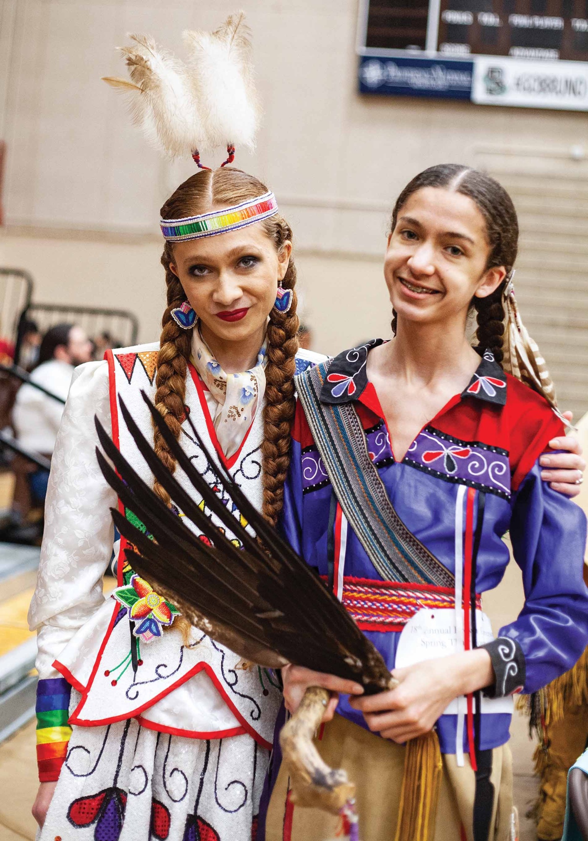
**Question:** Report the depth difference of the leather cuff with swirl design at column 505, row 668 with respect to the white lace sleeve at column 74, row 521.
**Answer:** -0.25 meters

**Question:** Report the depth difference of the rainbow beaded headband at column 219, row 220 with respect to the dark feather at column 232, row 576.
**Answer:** 0.28 meters

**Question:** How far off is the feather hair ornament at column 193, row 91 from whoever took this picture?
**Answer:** 1.97 meters

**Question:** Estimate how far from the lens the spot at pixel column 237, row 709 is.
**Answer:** 1.83 meters

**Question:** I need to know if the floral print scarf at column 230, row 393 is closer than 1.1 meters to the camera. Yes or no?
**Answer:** no

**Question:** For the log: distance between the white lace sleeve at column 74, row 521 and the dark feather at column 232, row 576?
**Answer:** 0.40 meters

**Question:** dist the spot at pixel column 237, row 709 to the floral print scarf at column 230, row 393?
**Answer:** 0.46 meters

